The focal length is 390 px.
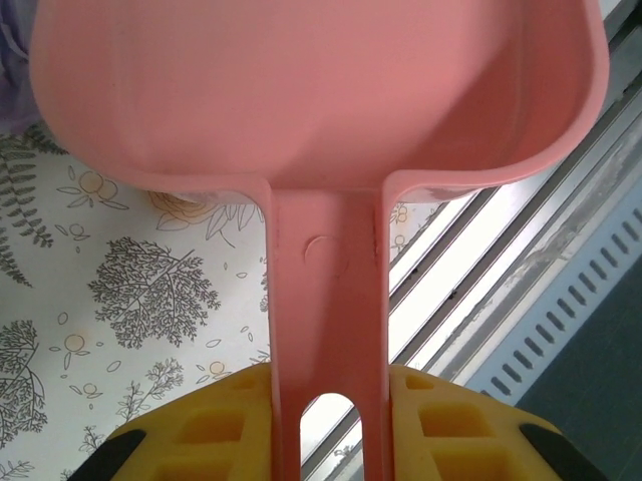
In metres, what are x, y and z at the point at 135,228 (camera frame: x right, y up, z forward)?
(-0.095, 0.006, 0.195)

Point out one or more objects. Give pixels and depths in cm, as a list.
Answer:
- pink dustpan (321,90): 11.3 cm
- metal rail (502,251): 23.8 cm

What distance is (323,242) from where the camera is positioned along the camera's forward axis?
3.05 inches

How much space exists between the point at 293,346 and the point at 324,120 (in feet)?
0.22

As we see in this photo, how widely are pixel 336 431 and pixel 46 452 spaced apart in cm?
15.4

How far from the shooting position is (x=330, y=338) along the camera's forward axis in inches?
3.08

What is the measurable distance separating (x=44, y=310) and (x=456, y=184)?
206 millimetres

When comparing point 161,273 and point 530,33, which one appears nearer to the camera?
point 530,33

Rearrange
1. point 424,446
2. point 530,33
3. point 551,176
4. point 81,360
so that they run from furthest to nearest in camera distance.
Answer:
point 551,176
point 81,360
point 530,33
point 424,446

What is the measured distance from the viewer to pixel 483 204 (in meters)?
0.23

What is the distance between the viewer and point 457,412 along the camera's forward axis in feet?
0.23

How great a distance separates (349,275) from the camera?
7.8cm

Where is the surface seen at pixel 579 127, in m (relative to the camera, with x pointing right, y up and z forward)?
(0.054, 0.024, 0.083)

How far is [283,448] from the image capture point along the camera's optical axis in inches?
3.03

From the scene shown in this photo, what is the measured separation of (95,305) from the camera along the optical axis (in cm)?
19.6

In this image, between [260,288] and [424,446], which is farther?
[260,288]

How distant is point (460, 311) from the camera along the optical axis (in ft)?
0.78

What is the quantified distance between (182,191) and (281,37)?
0.06 metres
